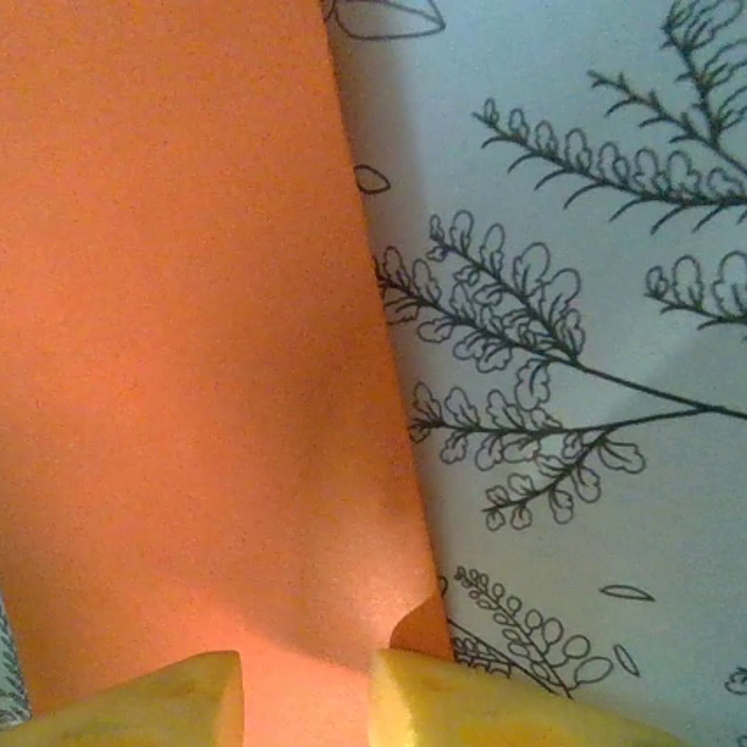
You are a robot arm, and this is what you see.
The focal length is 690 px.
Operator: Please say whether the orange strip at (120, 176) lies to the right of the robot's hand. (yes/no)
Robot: no
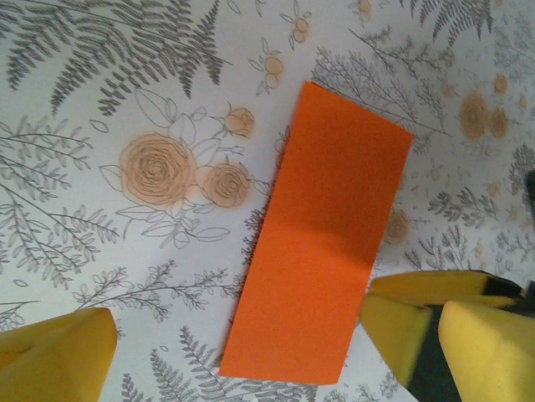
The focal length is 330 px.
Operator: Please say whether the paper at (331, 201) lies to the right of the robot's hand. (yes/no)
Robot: yes
